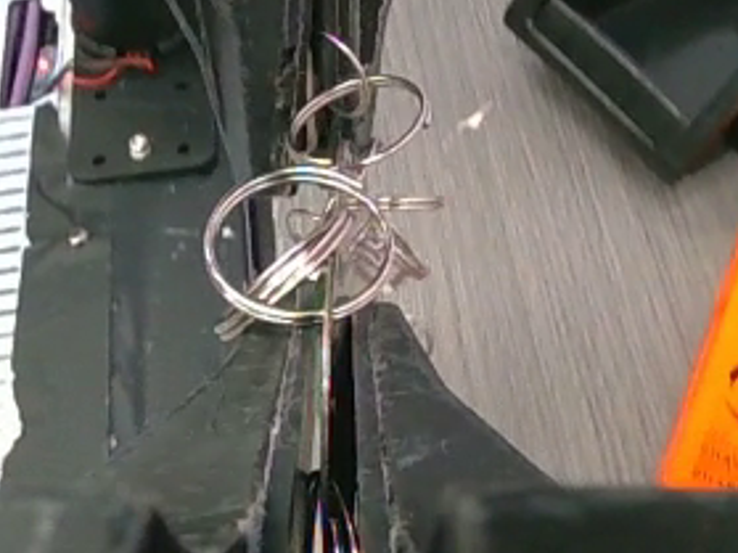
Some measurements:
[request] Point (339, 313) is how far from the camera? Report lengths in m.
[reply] 0.125 m
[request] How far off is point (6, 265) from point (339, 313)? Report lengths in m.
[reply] 0.373 m
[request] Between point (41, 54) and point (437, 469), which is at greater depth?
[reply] Point (41, 54)
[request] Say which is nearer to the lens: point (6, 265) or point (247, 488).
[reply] Point (247, 488)
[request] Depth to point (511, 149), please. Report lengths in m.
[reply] 0.481 m
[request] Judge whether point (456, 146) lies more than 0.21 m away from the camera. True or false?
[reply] True
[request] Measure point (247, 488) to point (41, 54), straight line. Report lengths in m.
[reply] 0.495 m
